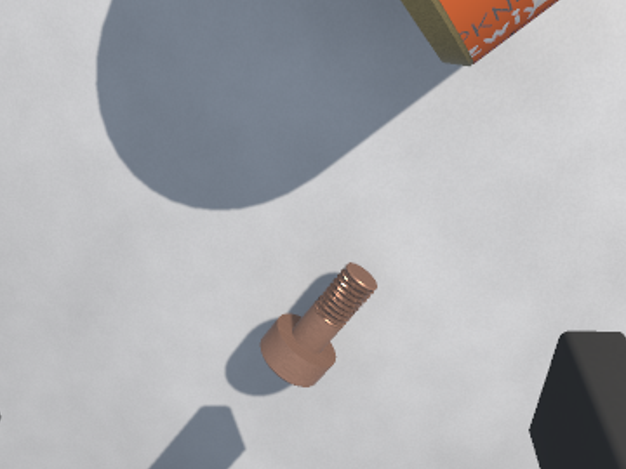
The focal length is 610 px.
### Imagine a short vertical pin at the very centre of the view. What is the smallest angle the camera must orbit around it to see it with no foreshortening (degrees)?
69

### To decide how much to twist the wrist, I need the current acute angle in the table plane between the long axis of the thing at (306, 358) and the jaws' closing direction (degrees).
54

